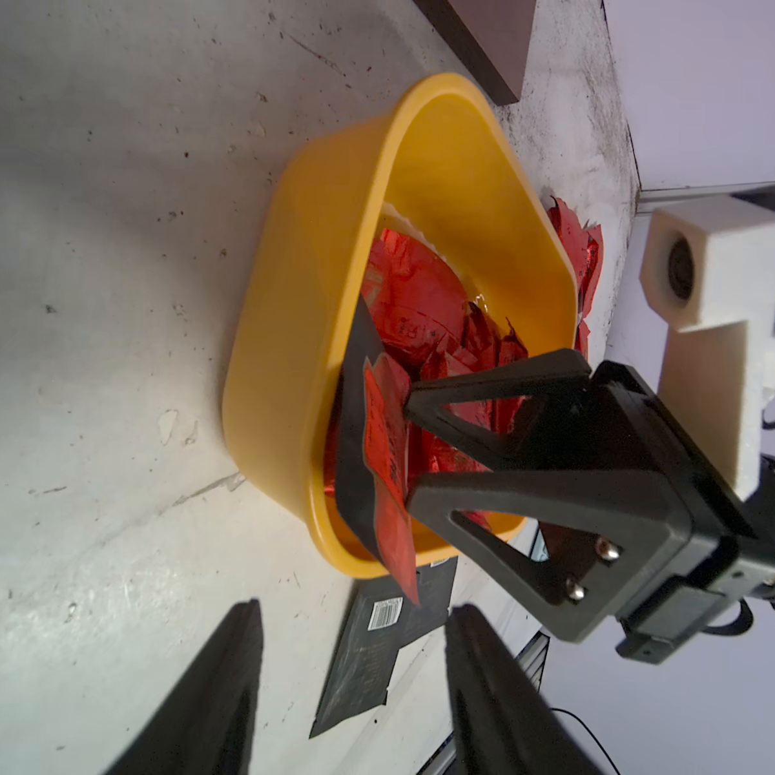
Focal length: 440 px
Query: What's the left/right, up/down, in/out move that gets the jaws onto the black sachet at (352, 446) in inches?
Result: 0.1 inches left, 0.7 inches up, 1.6 inches forward
